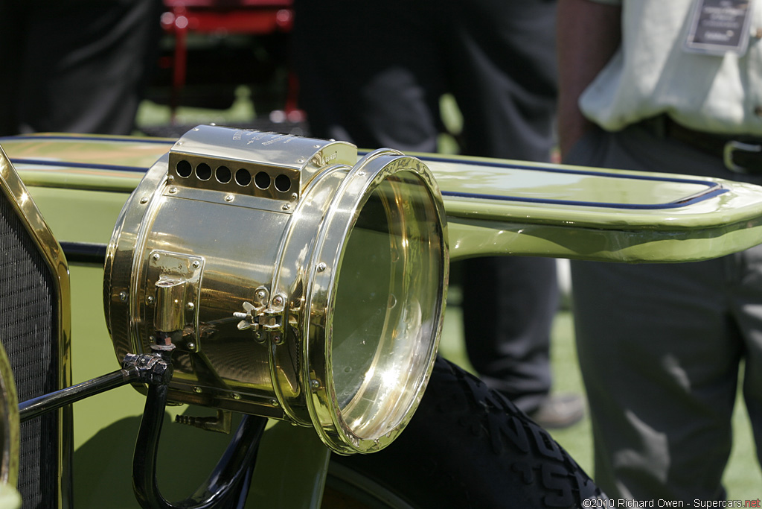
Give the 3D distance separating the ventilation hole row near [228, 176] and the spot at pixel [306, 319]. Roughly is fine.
~6 inches
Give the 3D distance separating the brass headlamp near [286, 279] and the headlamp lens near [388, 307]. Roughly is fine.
~8 inches
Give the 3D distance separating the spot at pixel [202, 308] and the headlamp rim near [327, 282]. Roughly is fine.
~5 inches
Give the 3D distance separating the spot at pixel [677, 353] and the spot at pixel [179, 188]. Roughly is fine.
~34 inches
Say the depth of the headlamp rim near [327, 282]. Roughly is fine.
~41 inches
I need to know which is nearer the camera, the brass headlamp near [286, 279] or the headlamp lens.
The brass headlamp
